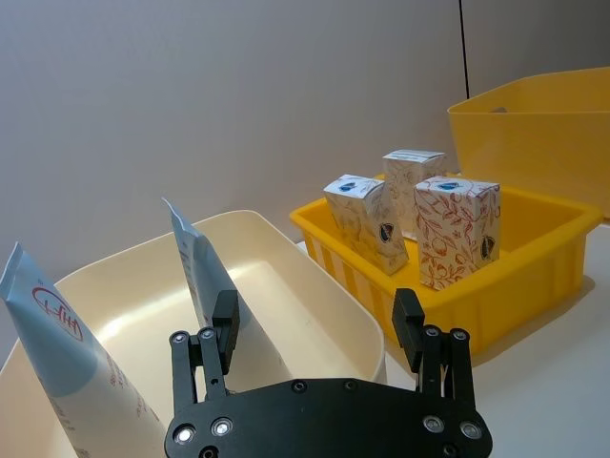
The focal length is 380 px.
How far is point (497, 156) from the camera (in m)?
0.46
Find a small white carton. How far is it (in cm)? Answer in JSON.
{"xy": [358, 199], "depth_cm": 34.7}
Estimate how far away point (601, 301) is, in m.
0.29
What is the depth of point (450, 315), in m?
0.25
